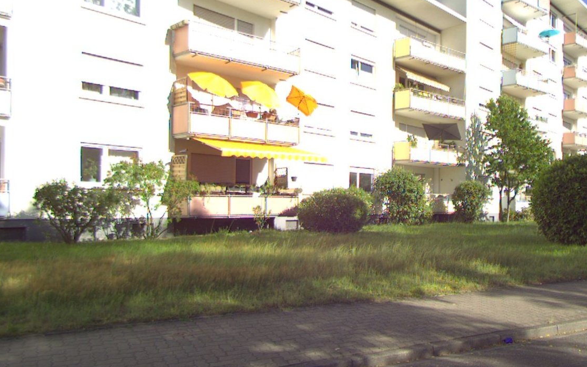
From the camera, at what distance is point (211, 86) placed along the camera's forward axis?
715 inches

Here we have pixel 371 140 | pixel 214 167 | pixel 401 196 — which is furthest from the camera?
pixel 371 140

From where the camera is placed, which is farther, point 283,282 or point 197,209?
point 197,209

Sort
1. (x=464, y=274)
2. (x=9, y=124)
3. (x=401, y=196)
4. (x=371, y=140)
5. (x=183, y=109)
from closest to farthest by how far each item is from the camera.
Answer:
(x=464, y=274)
(x=9, y=124)
(x=183, y=109)
(x=401, y=196)
(x=371, y=140)

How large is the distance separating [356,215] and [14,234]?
423 inches

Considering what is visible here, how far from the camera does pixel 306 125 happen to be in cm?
2413

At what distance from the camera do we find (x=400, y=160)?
97.7 feet

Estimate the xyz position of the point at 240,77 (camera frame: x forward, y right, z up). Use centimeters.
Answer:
(2191, -215, 422)

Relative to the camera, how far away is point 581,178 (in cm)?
1370

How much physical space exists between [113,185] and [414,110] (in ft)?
58.5

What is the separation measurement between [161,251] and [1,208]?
7.71 metres

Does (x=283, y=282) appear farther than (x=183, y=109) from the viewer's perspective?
No

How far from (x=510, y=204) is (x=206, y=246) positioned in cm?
2773

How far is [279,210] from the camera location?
20.6m

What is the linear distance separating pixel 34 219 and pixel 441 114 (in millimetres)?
23186

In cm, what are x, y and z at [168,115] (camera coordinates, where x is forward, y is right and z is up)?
(1914, -443, 232)

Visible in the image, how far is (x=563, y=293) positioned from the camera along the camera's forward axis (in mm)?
7647

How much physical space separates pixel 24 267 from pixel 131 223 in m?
10.6

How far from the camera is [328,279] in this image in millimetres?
7960

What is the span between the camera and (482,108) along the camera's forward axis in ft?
107

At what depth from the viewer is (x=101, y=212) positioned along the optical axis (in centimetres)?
1460

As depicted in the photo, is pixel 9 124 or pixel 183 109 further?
pixel 183 109

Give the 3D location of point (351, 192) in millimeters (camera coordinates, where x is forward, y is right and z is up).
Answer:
(18716, 2142, -318)
